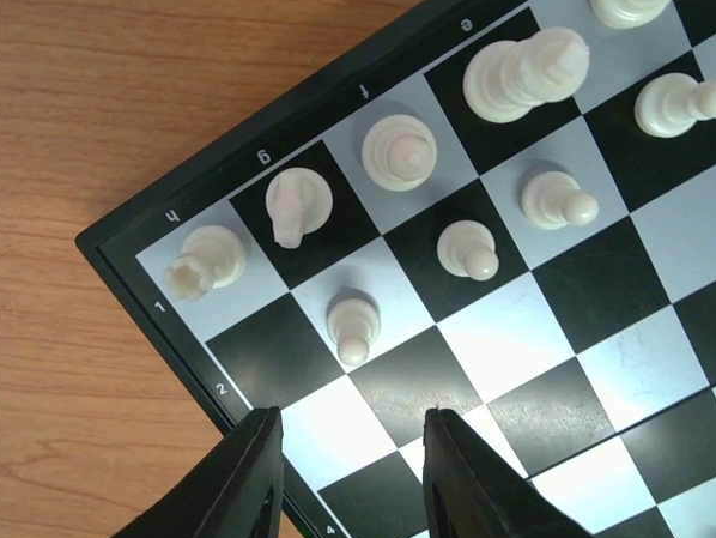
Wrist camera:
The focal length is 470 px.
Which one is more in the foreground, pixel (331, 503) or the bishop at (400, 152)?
The bishop at (400, 152).
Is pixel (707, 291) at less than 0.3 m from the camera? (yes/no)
Yes.
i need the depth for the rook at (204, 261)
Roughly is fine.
Around 0.11 m.
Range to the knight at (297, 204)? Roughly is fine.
Around 0.10 m.
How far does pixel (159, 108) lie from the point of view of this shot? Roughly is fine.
Around 0.14 m.
